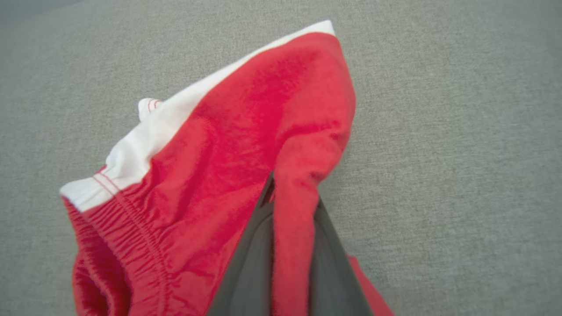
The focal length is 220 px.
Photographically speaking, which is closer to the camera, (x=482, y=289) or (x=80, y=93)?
(x=482, y=289)

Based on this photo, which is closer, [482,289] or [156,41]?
[482,289]

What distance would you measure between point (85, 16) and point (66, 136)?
0.17 meters

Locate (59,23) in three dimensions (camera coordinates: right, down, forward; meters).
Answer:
(-0.267, -0.160, 0.244)

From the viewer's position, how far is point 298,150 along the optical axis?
0.09m

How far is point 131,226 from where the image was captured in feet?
0.35

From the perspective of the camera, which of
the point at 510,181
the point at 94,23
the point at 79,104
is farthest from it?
the point at 94,23

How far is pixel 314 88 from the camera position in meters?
0.10

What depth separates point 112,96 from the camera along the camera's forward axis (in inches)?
7.18

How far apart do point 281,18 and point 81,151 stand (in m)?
0.20

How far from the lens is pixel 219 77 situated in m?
0.11

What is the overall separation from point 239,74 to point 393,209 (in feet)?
0.38

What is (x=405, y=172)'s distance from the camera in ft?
0.45

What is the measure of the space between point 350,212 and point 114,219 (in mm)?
127

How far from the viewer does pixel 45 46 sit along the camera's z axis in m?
0.23

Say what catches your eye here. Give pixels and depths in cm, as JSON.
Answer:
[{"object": "garment", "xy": [245, 145], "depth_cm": 11.3}]

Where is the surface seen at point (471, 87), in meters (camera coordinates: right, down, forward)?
(0.136, -0.049, 0.149)

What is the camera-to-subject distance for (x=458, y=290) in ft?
0.38
